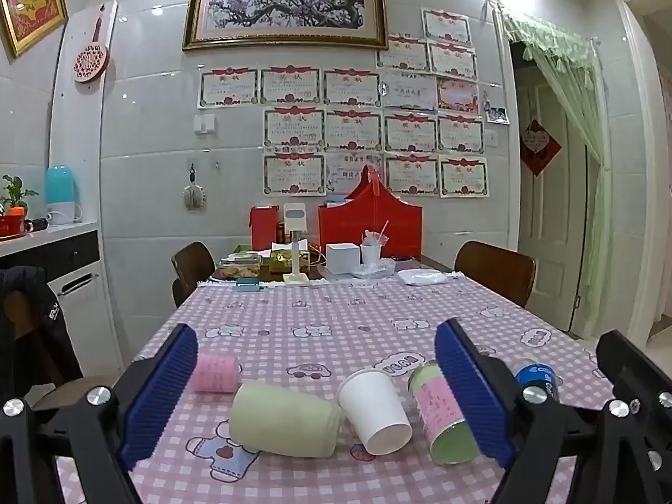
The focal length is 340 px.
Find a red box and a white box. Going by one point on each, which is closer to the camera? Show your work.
Red box: at (369, 220), depth ≈ 127.8 cm
White box: at (343, 259), depth ≈ 108.7 cm
Comparison: 108.7 < 127.8
Answer: white box
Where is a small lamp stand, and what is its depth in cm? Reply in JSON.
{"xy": [296, 247], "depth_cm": 98.1}
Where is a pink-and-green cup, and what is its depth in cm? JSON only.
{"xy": [443, 416], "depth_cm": 28.3}
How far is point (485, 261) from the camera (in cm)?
107.1
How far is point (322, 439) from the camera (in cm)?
29.5
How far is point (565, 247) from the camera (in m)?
1.898
